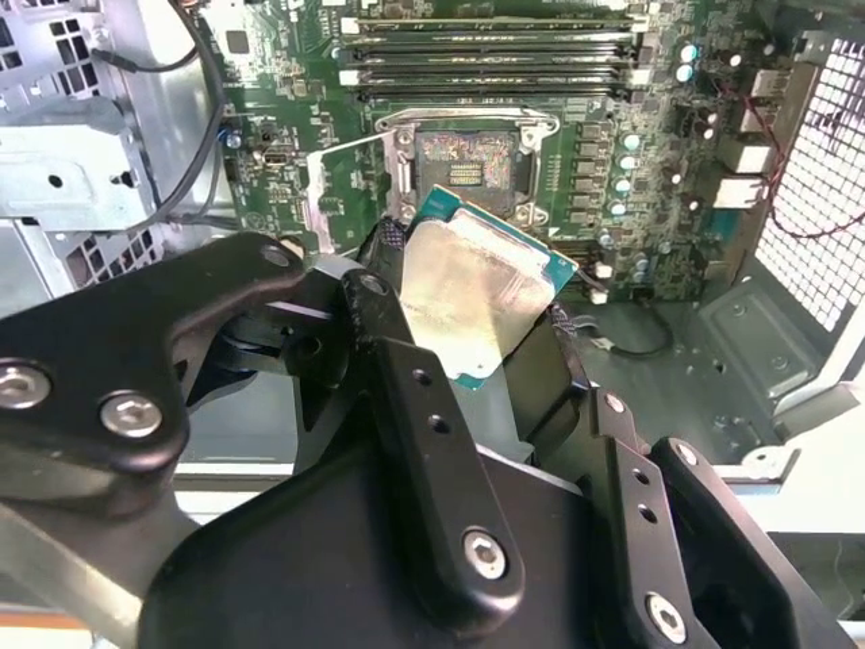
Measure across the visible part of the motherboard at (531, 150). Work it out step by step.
Actual size ≈ 30.0 cm
Edge pixels: (225, 150), (771, 150)
Size in the image = 771 - 225 = 546 px
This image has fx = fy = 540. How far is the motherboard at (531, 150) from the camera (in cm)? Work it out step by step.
Distance from the camera = focal length × actual size / size in the image = 540 × 30.0 / 546 = 29.7 cm
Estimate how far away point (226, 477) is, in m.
0.252
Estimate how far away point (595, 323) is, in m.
0.348
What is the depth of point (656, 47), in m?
0.272
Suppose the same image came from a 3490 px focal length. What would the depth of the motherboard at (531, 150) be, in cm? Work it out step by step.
Distance from the camera = focal length × actual size / size in the image = 3490 × 30.0 / 546 = 191.8 cm
